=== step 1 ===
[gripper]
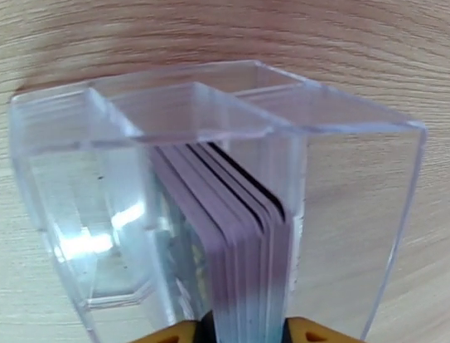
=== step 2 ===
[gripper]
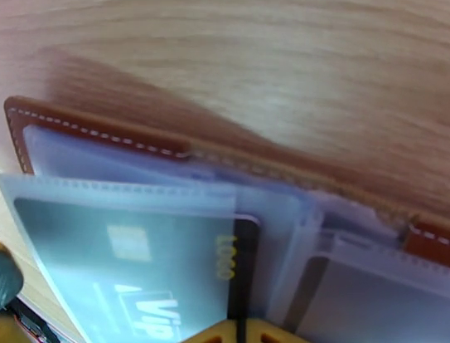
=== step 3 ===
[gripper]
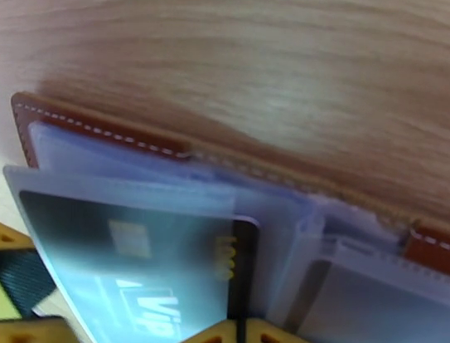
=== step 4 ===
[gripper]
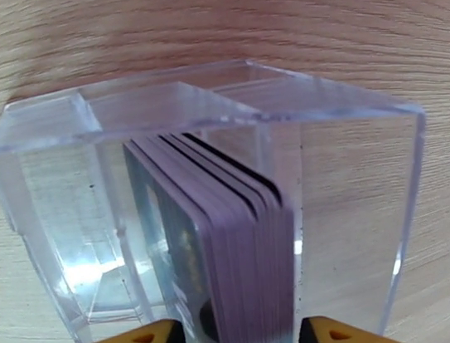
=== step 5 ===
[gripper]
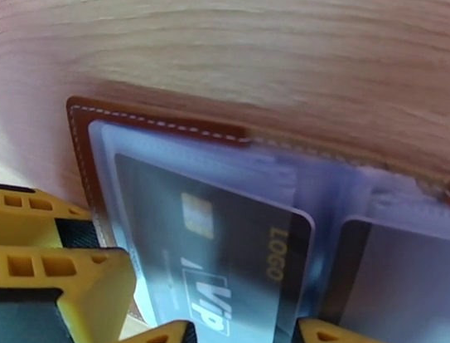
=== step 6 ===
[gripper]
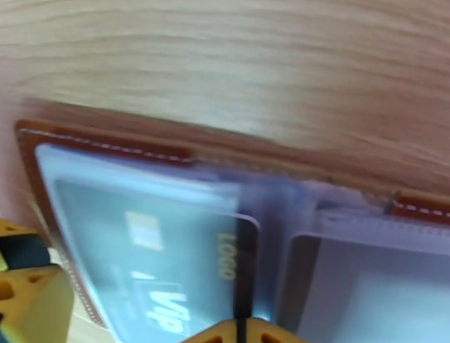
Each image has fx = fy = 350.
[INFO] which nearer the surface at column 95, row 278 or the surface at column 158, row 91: the surface at column 158, row 91
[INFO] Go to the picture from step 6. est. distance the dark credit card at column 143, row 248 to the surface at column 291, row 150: 4.9 cm
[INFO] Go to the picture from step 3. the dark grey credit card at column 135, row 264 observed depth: 7.7 cm
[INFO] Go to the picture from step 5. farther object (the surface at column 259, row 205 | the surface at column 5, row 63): the surface at column 5, row 63
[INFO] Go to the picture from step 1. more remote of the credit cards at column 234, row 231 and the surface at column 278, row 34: the surface at column 278, row 34
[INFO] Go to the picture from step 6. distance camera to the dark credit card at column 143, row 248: 9.2 cm
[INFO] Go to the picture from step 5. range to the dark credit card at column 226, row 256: 8.9 cm
